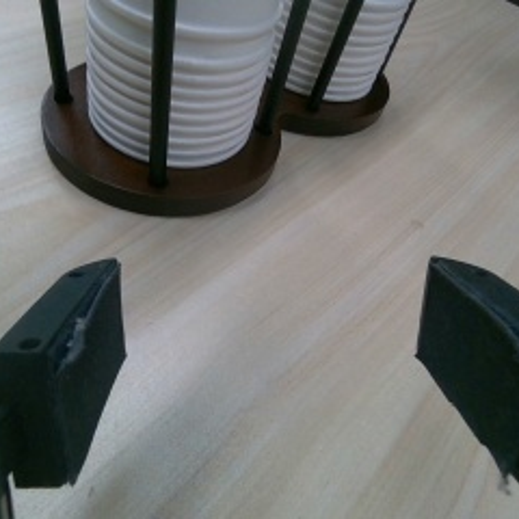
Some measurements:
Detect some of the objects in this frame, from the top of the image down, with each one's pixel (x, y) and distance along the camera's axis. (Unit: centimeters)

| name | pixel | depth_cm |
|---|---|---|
| white paper cup stack | [373, 35] | 22.4 |
| white paper cup stack | [223, 48] | 15.8 |
| brown wooden cup holder | [152, 187] | 18.4 |

